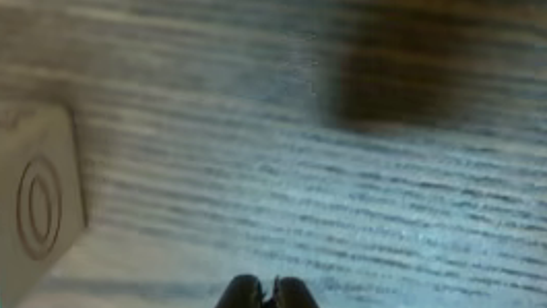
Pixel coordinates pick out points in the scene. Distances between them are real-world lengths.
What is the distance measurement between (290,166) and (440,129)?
0.028m

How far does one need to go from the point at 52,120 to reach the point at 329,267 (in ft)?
0.197

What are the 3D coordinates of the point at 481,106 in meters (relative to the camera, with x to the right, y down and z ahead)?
(0.035, -0.008, 0.112)

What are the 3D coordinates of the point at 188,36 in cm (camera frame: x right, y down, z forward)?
(-1.5, -2.1, 11.9)

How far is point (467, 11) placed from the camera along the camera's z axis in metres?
0.106

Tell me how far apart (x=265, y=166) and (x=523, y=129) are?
46 mm

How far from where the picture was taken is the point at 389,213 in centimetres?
12.5

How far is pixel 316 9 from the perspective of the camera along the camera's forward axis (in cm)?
11.1

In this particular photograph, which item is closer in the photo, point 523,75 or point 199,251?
point 523,75

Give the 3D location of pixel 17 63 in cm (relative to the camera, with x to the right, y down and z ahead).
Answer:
(-5.0, -1.8, 13.0)

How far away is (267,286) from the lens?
13.9cm

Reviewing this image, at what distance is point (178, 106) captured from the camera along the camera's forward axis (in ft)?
0.412

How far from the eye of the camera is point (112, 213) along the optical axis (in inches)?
5.52

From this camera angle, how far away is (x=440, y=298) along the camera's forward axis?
130mm

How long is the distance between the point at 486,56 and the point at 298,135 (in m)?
0.035

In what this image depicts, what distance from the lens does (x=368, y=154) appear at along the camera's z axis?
0.396 ft

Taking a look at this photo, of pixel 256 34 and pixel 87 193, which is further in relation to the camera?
pixel 87 193

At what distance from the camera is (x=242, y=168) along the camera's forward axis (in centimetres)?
12.8
